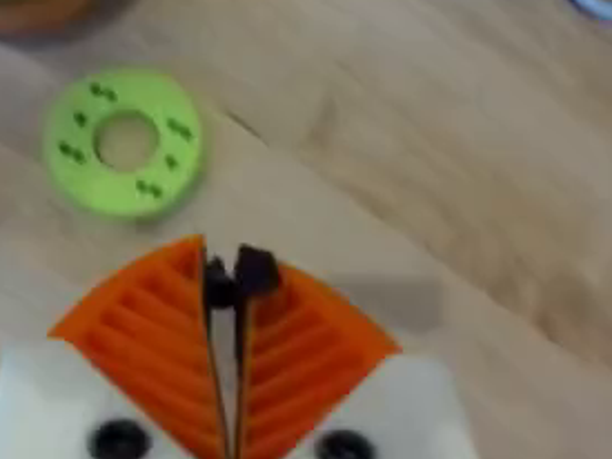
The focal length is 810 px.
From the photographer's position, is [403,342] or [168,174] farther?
[403,342]

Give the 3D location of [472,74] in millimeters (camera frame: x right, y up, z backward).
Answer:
(101, 95, -514)

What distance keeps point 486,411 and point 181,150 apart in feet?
0.779

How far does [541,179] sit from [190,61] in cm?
22.6

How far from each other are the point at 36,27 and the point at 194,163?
0.387 ft

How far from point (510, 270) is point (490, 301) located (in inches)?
0.90

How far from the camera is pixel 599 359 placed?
0.515 meters

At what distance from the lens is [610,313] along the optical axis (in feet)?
1.701

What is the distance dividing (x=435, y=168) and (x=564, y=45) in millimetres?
115

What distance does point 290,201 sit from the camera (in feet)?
1.594

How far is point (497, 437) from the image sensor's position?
1.636 ft

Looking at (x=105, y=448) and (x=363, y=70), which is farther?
(x=363, y=70)

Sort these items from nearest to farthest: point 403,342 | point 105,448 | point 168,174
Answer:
point 105,448
point 168,174
point 403,342

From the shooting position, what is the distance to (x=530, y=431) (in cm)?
50.3

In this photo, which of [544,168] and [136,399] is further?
[544,168]

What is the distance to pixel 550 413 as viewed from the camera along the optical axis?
1.661ft

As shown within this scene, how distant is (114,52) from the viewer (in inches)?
18.62

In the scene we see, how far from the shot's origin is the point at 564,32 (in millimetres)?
527

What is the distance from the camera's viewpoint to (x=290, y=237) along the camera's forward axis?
19.06 inches

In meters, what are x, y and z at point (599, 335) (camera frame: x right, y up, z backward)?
(0.176, -0.064, -0.516)

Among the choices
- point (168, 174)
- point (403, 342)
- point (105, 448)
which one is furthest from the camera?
point (403, 342)

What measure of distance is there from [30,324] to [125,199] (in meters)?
0.091

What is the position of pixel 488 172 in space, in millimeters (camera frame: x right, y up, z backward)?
(109, 35, -511)
